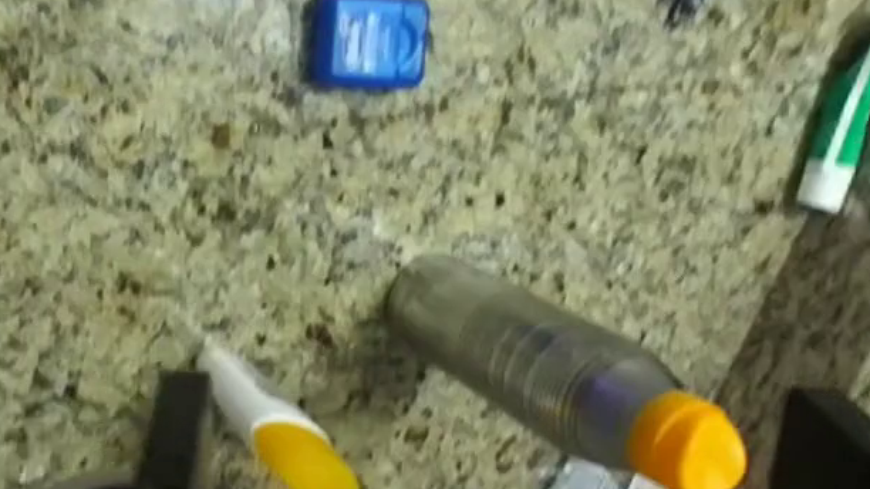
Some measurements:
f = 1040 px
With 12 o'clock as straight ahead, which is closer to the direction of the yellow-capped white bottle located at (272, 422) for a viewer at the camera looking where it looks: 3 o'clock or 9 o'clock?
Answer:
9 o'clock
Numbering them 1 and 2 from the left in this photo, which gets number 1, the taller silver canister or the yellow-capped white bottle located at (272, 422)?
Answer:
The yellow-capped white bottle
